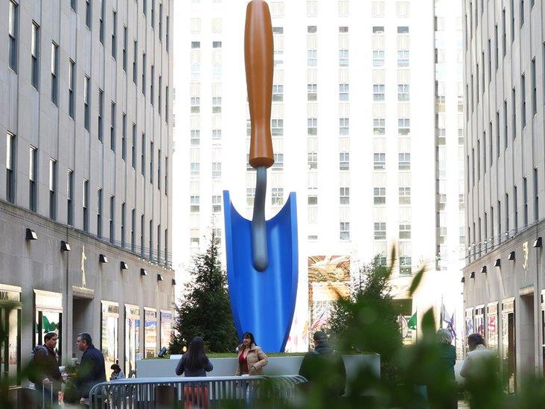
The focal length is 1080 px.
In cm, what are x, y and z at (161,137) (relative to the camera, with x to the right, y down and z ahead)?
(-469, -284, 4578)

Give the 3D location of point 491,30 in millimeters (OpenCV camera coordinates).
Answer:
(8301, -6591, 41187)

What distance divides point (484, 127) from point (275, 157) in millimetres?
35078

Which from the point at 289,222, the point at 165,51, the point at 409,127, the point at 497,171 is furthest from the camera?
the point at 409,127

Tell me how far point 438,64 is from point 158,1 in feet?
123

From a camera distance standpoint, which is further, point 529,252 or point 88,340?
point 529,252

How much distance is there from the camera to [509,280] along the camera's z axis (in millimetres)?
35554

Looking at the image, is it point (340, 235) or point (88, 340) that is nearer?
point (88, 340)

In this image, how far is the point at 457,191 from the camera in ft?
256

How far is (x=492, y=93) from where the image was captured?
4047 cm

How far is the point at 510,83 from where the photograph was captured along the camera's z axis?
116 feet

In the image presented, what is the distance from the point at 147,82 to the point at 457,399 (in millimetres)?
41266

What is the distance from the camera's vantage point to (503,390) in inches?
68.8

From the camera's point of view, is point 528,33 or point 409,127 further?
point 409,127

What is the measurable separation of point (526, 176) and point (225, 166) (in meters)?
47.0

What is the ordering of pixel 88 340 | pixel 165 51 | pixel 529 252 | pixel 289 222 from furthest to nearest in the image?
pixel 165 51
pixel 529 252
pixel 289 222
pixel 88 340

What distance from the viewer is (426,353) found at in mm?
1747

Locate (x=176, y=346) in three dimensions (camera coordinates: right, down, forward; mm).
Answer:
(-2610, 3859, 29450)

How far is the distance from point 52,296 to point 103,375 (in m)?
13.5

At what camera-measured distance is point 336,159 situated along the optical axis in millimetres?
77700

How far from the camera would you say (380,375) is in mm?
1765

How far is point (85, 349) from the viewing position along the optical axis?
12891 mm

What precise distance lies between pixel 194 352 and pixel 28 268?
37.9 ft
